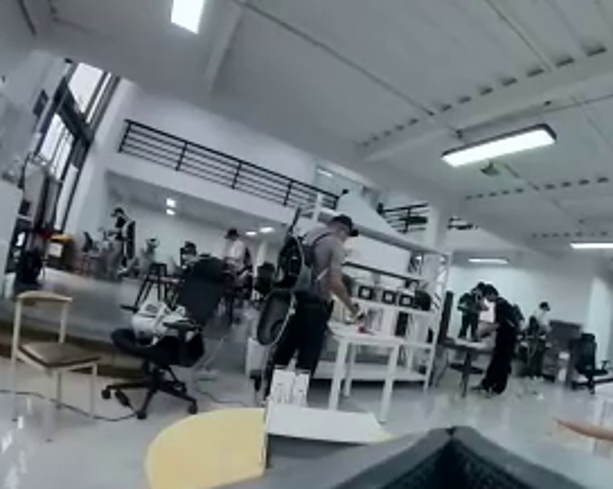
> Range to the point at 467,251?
approximately 4.95 metres
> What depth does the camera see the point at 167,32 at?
approximately 3.09 metres
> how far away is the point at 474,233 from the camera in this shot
approximately 4.85 metres
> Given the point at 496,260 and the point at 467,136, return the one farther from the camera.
the point at 496,260
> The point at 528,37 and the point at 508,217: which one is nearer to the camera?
the point at 528,37
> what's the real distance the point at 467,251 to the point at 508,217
approximately 0.87 metres
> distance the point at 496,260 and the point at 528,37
approximately 3.99 metres
